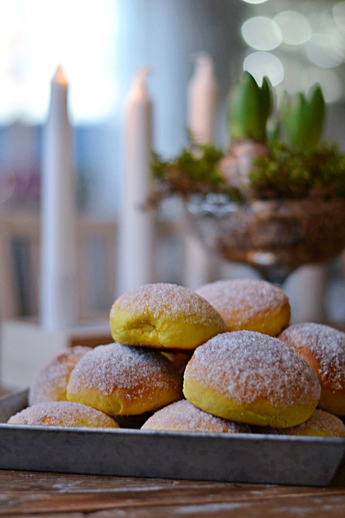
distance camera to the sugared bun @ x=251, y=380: 16.2 inches.
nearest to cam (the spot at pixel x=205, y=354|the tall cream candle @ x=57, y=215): The spot at pixel x=205, y=354.
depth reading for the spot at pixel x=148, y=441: 16.0 inches.
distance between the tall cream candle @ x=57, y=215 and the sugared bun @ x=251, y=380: 11.4 inches.
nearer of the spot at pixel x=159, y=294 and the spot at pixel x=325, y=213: The spot at pixel x=159, y=294.
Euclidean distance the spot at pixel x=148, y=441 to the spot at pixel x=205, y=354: 2.2 inches.
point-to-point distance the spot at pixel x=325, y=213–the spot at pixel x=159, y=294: 9.0 inches.
